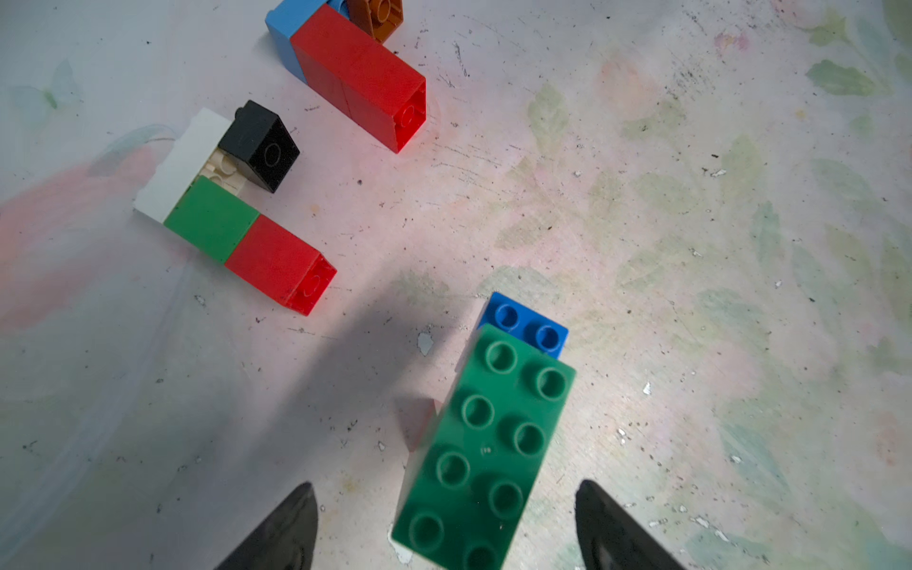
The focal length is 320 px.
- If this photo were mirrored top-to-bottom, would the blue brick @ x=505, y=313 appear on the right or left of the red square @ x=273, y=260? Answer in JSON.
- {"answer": "right"}
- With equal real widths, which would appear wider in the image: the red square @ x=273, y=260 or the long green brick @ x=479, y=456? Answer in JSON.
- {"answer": "the long green brick"}
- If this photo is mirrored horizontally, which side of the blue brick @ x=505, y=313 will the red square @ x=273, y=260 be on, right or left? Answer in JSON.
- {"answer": "right"}
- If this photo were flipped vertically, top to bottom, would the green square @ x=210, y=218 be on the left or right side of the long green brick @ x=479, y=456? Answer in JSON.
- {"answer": "left"}
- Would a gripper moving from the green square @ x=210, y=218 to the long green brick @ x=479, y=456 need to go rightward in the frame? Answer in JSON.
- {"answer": "yes"}
